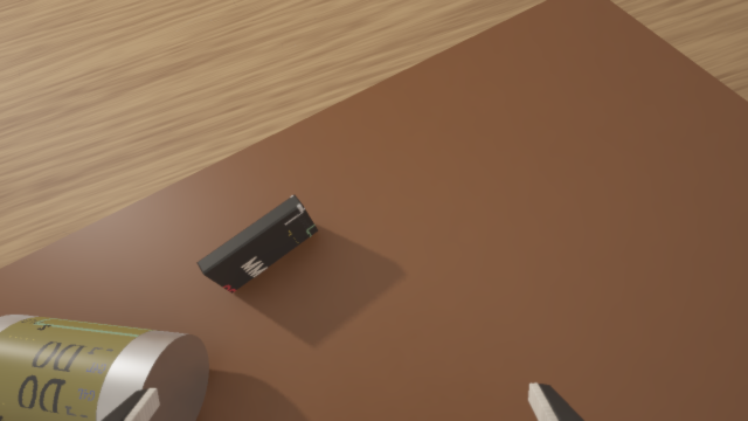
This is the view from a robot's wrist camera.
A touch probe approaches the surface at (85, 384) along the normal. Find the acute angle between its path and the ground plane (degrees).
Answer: Approximately 88°.
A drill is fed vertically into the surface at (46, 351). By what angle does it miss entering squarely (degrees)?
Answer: Approximately 21°.
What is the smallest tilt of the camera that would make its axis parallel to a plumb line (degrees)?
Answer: Approximately 28°.
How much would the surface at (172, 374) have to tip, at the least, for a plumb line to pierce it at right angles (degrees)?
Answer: Approximately 90°.
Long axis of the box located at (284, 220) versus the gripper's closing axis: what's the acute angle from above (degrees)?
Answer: Approximately 36°.
